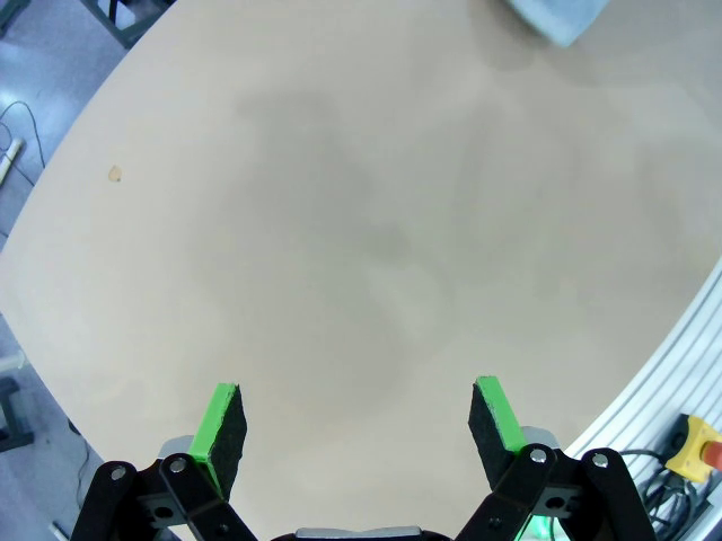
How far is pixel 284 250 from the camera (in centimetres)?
33.6

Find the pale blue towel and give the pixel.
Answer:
(554, 15)

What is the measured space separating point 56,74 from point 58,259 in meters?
1.626

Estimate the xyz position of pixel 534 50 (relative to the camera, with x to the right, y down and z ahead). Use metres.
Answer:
(0.157, -0.206, 0.308)

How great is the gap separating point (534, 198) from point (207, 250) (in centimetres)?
28.3

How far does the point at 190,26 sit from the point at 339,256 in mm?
285

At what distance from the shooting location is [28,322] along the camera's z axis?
1.216ft

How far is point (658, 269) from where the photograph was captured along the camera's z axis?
1.001ft

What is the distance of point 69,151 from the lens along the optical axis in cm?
35.6

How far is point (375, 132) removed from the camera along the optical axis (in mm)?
325

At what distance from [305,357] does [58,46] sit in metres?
1.992

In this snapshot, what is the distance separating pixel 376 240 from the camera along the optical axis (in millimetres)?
328

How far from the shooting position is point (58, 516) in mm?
1395

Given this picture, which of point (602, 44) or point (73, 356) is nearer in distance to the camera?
point (602, 44)

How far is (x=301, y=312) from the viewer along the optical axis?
0.337m

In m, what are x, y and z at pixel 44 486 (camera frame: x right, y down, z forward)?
(-1.563, 1.035, 1.391)

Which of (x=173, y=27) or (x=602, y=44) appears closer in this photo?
(x=602, y=44)

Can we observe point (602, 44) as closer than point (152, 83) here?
Yes
